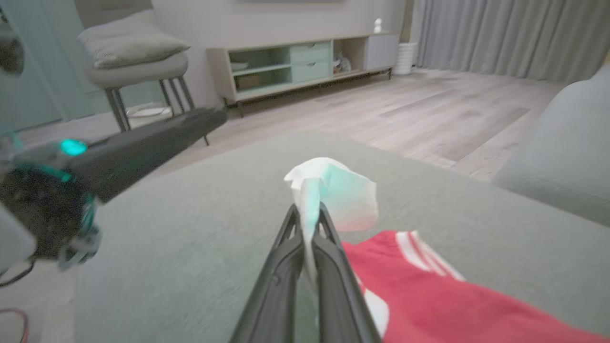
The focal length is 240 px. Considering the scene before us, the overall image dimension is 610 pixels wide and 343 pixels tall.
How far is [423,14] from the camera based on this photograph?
308.8 cm

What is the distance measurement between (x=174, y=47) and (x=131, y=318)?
143.2 centimetres

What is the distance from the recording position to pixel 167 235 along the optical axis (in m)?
0.287

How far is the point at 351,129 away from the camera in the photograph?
5.008 ft

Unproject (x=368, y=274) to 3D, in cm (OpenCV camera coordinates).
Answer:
(5.0, 6.6, 18.3)

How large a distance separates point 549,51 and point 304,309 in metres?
3.663

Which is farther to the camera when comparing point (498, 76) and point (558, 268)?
point (498, 76)

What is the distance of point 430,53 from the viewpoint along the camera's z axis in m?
3.212

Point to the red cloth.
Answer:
(452, 305)

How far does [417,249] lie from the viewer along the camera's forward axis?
19.4 centimetres

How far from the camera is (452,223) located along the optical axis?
248 millimetres

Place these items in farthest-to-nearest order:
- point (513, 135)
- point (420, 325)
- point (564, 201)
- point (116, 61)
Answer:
point (513, 135) > point (116, 61) > point (564, 201) > point (420, 325)

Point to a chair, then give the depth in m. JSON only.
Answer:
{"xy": [138, 72], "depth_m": 1.141}

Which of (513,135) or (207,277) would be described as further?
(513,135)

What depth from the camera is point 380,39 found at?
7.727ft

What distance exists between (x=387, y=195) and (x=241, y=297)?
0.209m

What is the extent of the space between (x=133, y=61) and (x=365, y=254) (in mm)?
1479

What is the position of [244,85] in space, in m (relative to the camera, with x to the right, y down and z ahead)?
(-0.526, -0.921, 2.040)

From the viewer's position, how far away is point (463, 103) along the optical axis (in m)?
1.849
